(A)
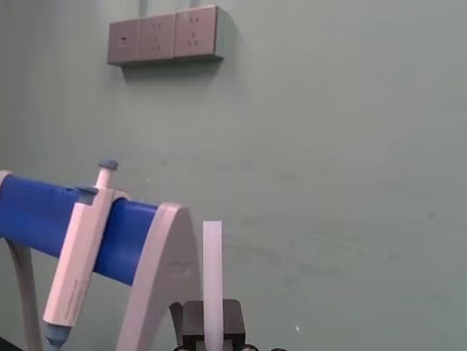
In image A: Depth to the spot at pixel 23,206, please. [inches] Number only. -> 18.9
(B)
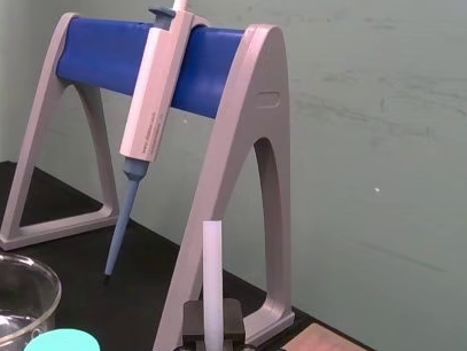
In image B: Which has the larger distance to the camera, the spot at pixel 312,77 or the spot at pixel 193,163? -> spot at pixel 193,163
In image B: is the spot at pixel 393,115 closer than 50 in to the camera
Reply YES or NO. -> YES
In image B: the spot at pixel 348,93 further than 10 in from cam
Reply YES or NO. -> YES
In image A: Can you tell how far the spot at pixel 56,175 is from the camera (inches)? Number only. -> 40.7
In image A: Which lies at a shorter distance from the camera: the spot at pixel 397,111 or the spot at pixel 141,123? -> spot at pixel 397,111
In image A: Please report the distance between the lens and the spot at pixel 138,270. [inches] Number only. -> 14.0
